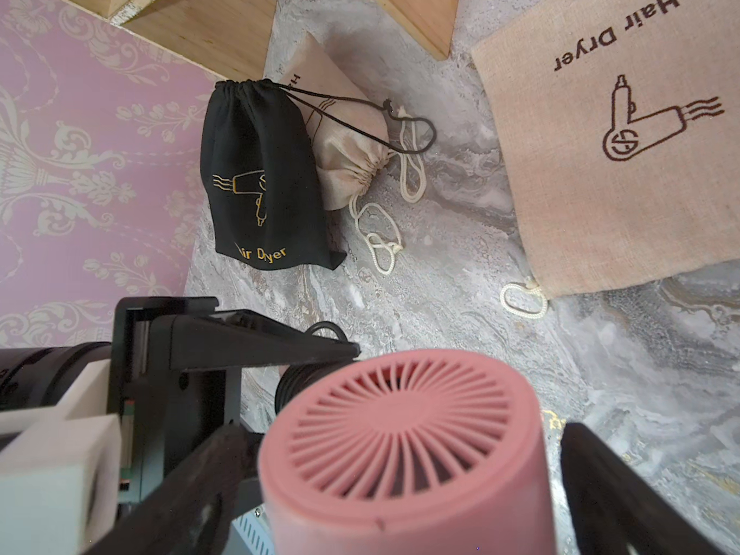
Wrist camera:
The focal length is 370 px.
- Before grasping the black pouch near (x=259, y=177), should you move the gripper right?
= No.
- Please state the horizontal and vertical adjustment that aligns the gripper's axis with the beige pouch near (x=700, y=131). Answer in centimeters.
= 20.7 to the right; 3.7 up
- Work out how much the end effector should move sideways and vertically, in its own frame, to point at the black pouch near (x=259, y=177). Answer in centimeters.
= 16.0 to the left; 4.2 down
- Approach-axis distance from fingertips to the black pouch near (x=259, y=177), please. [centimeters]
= 34.2
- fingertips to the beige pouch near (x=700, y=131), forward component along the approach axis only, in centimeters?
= 19.3
